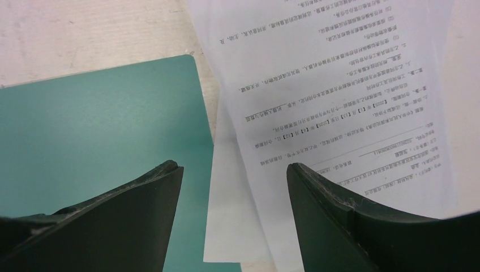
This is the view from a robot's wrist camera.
- How much more forward travel do the fingers need to be level with the teal folder? Give it in mm. Roughly is fine.
= 63
- The gripper must shift which way to line up with the teal folder, left or right?
= left
